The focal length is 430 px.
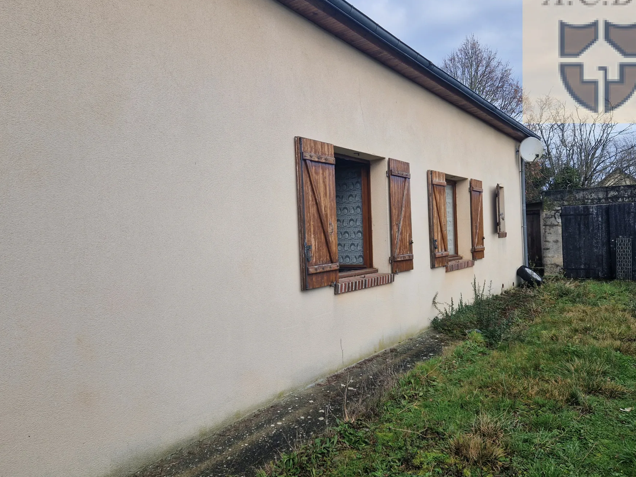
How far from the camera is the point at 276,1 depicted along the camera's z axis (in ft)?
12.1

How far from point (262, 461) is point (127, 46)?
2619mm

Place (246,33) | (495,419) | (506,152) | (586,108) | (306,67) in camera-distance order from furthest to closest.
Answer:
(586,108) > (506,152) > (306,67) > (246,33) > (495,419)

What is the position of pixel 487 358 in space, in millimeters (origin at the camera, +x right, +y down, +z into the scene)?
(1720, 1214, 4394)

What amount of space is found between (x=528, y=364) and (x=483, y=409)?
1.12 metres

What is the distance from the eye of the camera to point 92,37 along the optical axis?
7.93 ft

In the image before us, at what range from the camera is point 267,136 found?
3.58m

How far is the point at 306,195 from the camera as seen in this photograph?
394 centimetres

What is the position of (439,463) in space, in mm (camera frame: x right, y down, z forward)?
(701, 1296, 2504)

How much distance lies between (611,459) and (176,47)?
12.0 feet

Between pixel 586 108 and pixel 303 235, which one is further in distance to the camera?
pixel 586 108

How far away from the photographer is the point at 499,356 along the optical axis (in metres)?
4.41

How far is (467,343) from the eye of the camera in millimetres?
4937

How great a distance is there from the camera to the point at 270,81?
11.8ft

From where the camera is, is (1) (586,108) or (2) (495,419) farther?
(1) (586,108)

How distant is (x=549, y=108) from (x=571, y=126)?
125 cm

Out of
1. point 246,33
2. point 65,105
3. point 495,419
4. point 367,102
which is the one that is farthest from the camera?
point 367,102

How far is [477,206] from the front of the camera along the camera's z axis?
25.4 feet

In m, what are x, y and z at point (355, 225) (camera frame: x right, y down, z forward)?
(0.48, -0.17, 5.43)

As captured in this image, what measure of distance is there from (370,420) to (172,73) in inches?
108

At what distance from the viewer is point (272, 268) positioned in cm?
354

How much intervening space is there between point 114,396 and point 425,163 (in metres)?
4.93

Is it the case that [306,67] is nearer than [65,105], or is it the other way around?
[65,105]
